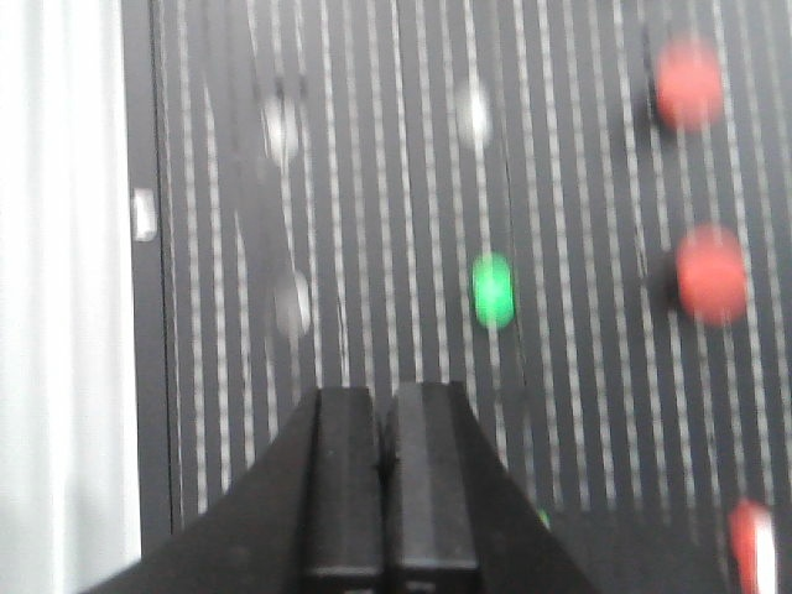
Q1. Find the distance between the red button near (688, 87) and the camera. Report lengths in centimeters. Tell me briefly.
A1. The range from the camera to the red button near (688, 87) is 37.3cm.

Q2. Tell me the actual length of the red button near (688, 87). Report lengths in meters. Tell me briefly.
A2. At its longest, the red button near (688, 87) measures roughly 0.059m.

